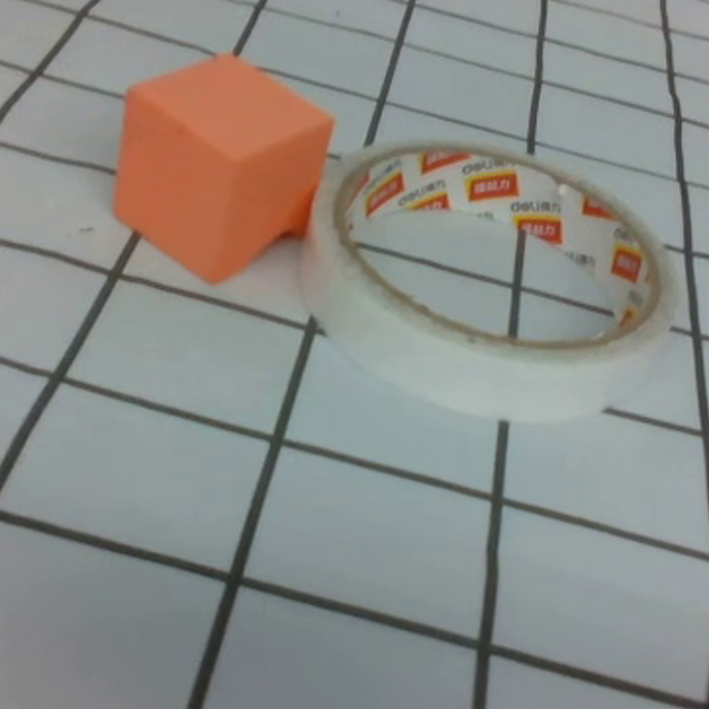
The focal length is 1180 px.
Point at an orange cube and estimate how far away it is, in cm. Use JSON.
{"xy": [224, 149], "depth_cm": 26.1}
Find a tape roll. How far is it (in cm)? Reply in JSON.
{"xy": [455, 365], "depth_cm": 25.9}
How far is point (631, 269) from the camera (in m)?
0.304
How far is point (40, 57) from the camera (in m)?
0.342
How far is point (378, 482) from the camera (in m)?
0.245
